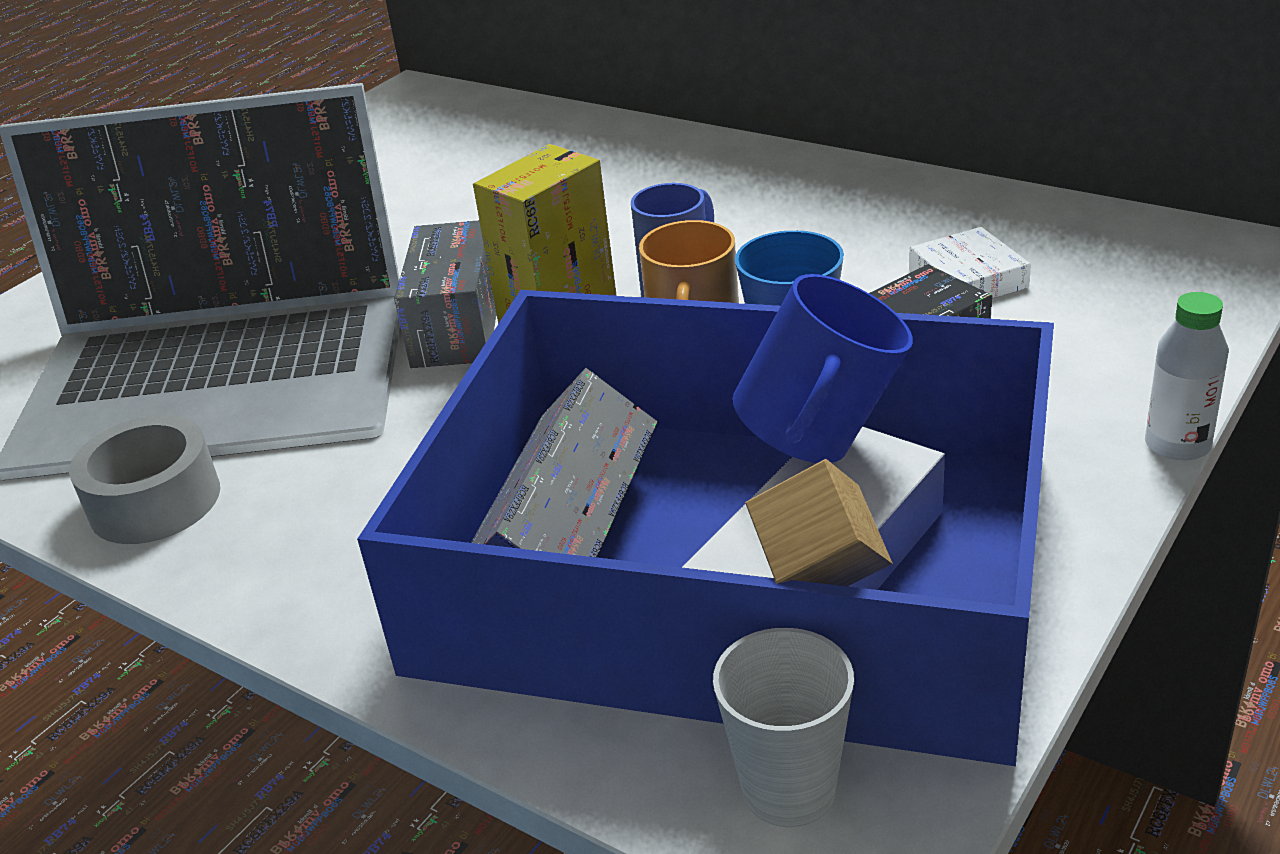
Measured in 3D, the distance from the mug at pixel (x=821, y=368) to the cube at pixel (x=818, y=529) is 158 millimetres.
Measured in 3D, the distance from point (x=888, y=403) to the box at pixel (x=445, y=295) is 392 millimetres.
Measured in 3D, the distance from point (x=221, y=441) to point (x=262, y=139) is 288 millimetres.
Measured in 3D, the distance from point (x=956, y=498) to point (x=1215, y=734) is 847 millimetres.
